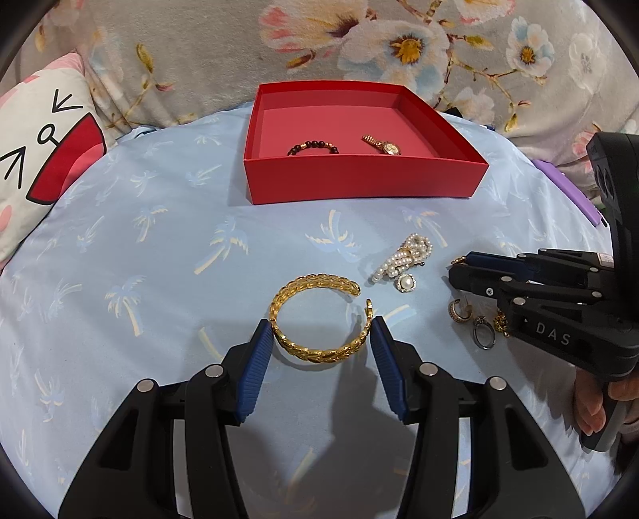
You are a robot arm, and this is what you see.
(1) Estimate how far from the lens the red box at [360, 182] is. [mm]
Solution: Approximately 206 millimetres.
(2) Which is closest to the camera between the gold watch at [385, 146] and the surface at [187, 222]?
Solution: The surface at [187, 222], it seems.
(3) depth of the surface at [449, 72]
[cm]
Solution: I'd say 33.8 centimetres.
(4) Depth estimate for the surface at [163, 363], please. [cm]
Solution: 11.2 centimetres from the camera.
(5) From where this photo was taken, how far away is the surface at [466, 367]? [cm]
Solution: Close to 12.0 centimetres.
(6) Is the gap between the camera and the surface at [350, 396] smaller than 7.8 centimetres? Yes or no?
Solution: no
